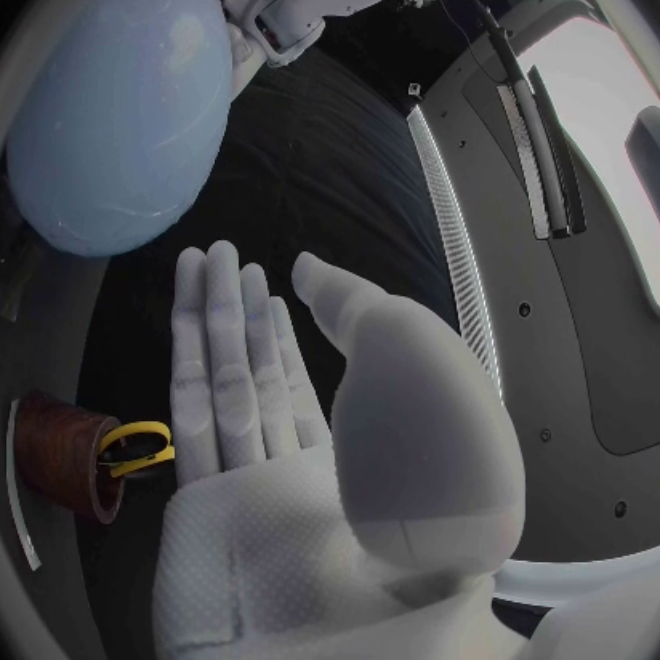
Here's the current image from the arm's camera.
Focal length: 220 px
camera-to-point at <391, 252> distance (metres) = 1.15
distance camera to the point at <487, 292> (metres) = 1.22
the point at <518, 180> depth estimate (metres) = 1.06
lens-to-point at <482, 285> distance (metres) = 1.26
true distance the point at <487, 292> to the point at <431, 132> (metres) = 1.77
depth order the point at <507, 317> vs the point at <462, 130> - farther = point at <462, 130>
3D distance between the point at <518, 180> and the point at <462, 130> (metres) = 0.86
